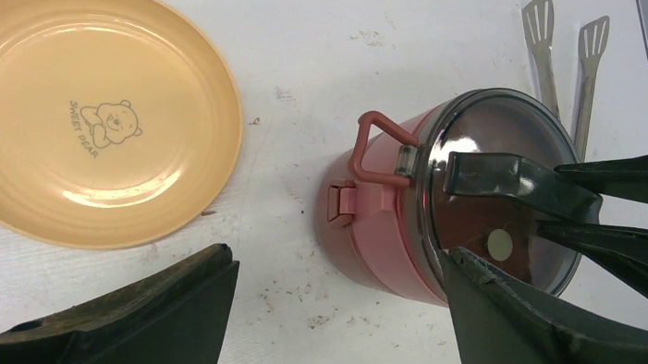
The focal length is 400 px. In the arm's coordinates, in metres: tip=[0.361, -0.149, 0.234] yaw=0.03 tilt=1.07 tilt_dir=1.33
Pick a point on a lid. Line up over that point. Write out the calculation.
Lid: at (495, 120)
Spot straight below the gripper: (237, 253)
Error right in the image: about 0.120 m
Error up in the image: about 0.081 m
Image right, in the arm's axes = (cos(yaw), sin(yaw)) = (cos(0.03), sin(0.03)) = (1.000, 0.030)
Image up, in the arm's axes = (-sin(yaw), cos(yaw)) = (-0.030, 1.000)
Move = error right * image right + error up * image up = 0.120 * (1.000, 0.030) + 0.081 * (-0.030, 1.000) = (0.118, 0.085) m
Goal = tip + move = (0.361, -0.149) + (0.118, 0.085) = (0.479, -0.064) m
Length of the move = sqrt(0.118^2 + 0.085^2) = 0.145 m
Lined up to begin with (within 0.02 m)? 0.145 >= 0.02, so no
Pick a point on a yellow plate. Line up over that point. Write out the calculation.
Yellow plate: at (103, 128)
Spot straight below the gripper: (237, 253)
Error right in the image: about -0.107 m
Error up in the image: about 0.094 m
Image right, in the arm's axes = (cos(yaw), sin(yaw)) = (cos(0.03), sin(0.03)) = (1.000, 0.030)
Image up, in the arm's axes = (-sin(yaw), cos(yaw)) = (-0.030, 1.000)
Move = error right * image right + error up * image up = -0.107 * (1.000, 0.030) + 0.094 * (-0.030, 1.000) = (-0.110, 0.091) m
Goal = tip + move = (0.361, -0.149) + (-0.110, 0.091) = (0.251, -0.058) m
Length of the move = sqrt((-0.110)^2 + 0.091^2) = 0.143 m
Lined up to begin with (within 0.02 m)? 0.143 >= 0.02, so no
